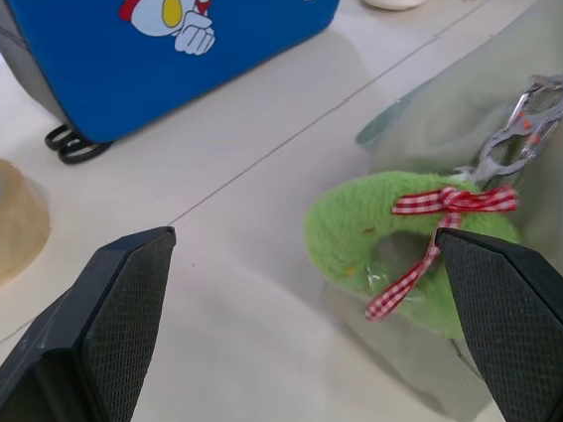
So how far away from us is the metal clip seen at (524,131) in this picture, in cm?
12.6 centimetres
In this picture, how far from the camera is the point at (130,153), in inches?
14.0 inches
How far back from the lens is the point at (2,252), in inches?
10.4 inches
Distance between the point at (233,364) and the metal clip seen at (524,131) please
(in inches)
6.9 inches
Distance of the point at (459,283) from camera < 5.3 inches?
yes
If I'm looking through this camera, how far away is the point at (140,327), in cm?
7.6 centimetres
